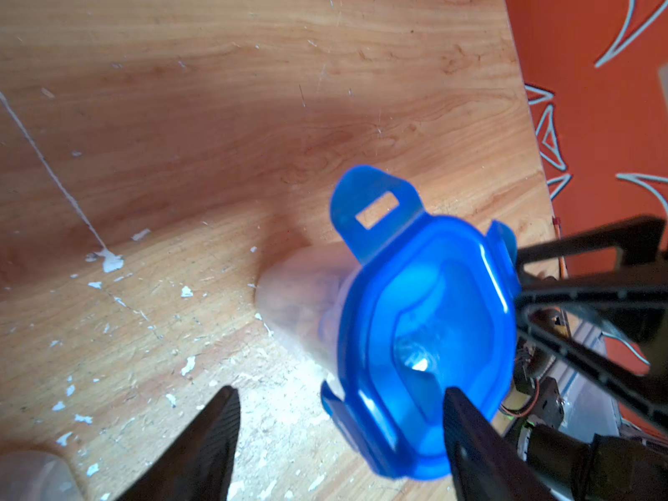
Next: pixel column 19, row 334 or pixel column 562, row 80, which is closer to the camera?
pixel column 19, row 334
Pixel column 540, row 96 nearer to the lens than pixel column 474, row 71? Return a boolean.
false
what is distance of pixel column 37, row 64 to the camera
No need to be exact.
approx. 16 cm
Which is closer to the camera if you compare pixel column 210, row 472 and pixel column 97, row 344?
pixel column 210, row 472
Distance between pixel column 540, row 96 and pixel column 562, row 80 please
No need to be exact.
approx. 4 cm
